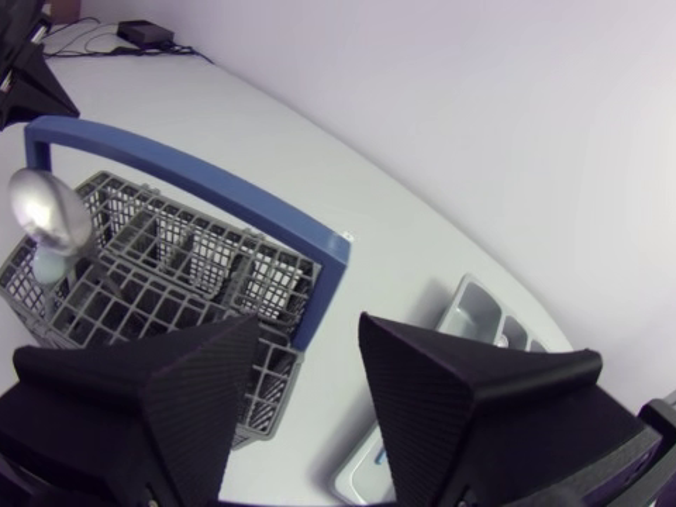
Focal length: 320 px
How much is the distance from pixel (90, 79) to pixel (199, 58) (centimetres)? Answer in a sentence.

In the real scene, pixel (90, 79) and pixel (199, 58) are separated by 37.2 centimetres, point to point.

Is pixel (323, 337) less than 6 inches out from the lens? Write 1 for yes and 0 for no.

0

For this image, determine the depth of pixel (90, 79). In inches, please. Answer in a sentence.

Pixel (90, 79) sits 20.0 inches from the camera.

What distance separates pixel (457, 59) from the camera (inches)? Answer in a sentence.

The range from the camera to pixel (457, 59) is 20.3 inches.

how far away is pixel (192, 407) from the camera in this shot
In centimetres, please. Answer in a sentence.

The range from the camera to pixel (192, 407) is 6.5 centimetres.

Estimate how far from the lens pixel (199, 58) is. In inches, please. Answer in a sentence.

From the viewpoint of this photo, pixel (199, 58) is 30.8 inches away.

